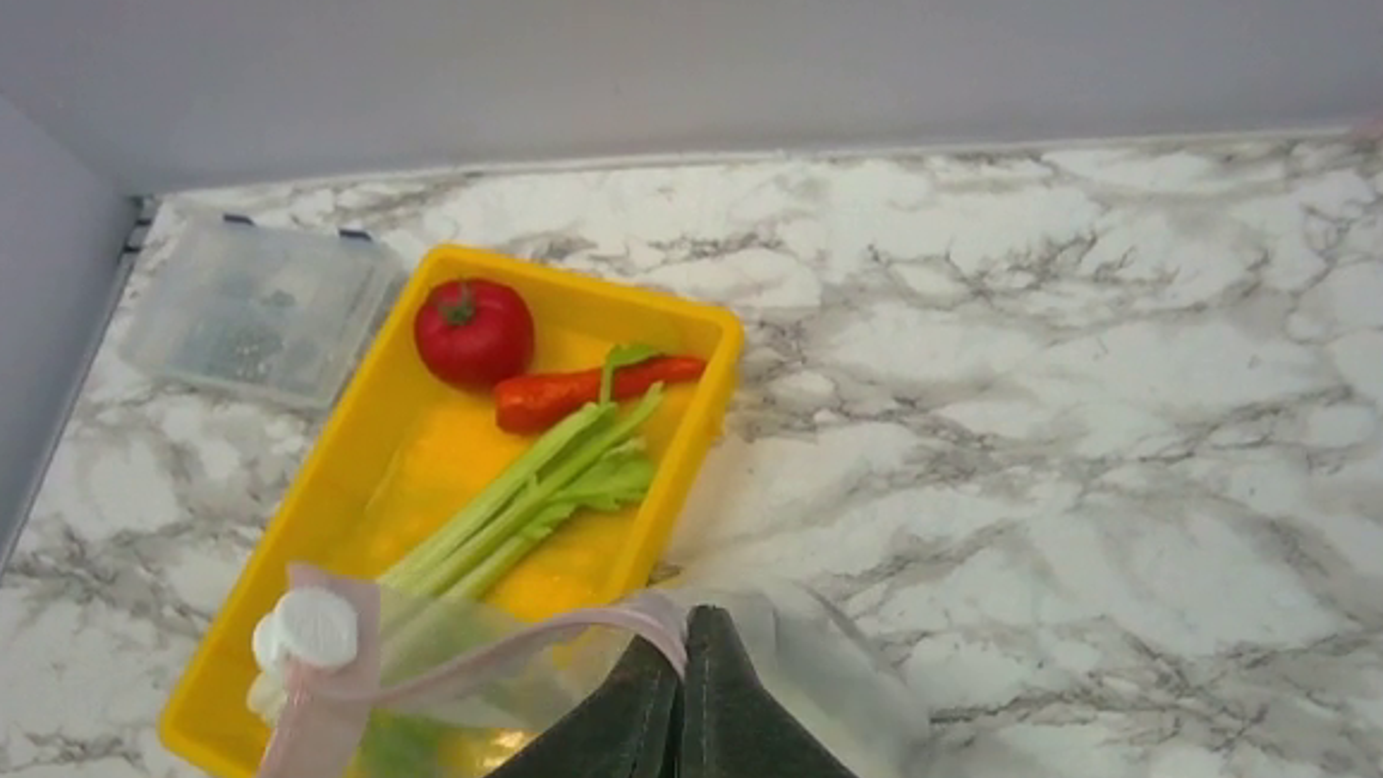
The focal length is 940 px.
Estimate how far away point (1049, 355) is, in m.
0.592
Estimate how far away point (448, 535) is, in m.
0.598
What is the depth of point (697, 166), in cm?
71.6
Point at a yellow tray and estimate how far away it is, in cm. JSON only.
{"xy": [407, 448], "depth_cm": 66.6}
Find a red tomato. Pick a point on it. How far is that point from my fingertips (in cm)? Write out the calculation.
Where the fingertips would meet: at (692, 627), depth ≈ 14.9 cm
Red tomato: at (472, 319), depth ≈ 62.1 cm
Forward = object depth − fingertip depth = 62.1 − 14.9 = 47.2 cm
Right of the fingertips ≈ -16.5 cm
Down from the fingertips ≈ -14.1 cm
Distance = √(forward² + right² + down²) = √(47.2² + (-16.5)² + (-14.1)²) = 52.0 cm
